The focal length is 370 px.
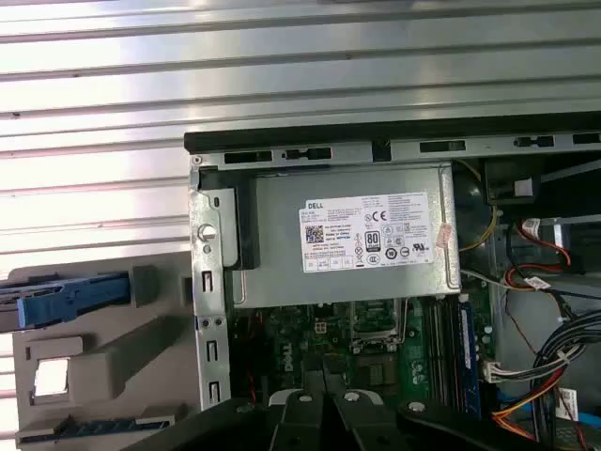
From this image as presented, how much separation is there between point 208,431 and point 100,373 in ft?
0.55

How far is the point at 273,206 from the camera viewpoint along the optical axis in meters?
0.22

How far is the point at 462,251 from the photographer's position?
371 mm

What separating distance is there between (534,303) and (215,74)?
0.41 metres

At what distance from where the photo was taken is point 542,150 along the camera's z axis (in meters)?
0.22

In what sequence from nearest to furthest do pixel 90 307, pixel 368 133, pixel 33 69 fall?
1. pixel 368 133
2. pixel 90 307
3. pixel 33 69

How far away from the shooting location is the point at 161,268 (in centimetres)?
36.8

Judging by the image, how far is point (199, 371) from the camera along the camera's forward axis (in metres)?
0.20

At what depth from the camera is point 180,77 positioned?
38.4 centimetres

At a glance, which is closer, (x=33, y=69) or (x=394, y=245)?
(x=394, y=245)

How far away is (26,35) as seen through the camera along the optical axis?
1.257ft

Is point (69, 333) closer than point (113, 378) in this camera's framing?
No

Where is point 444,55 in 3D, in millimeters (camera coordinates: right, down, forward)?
(156, -185, 393)

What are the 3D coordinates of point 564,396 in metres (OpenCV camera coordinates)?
(0.231, 0.144, 0.319)

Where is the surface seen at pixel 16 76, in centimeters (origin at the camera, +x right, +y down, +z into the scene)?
(-29.2, -15.8, 38.1)

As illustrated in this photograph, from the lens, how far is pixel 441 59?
1.287ft

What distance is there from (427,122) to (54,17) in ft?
1.32

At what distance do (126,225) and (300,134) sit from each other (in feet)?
0.81

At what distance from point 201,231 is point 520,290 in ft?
1.09

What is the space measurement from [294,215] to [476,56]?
31.3 cm

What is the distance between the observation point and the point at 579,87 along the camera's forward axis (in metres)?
0.40

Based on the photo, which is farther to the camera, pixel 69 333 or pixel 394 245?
pixel 69 333

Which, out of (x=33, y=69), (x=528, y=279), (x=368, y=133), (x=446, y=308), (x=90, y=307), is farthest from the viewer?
(x=33, y=69)
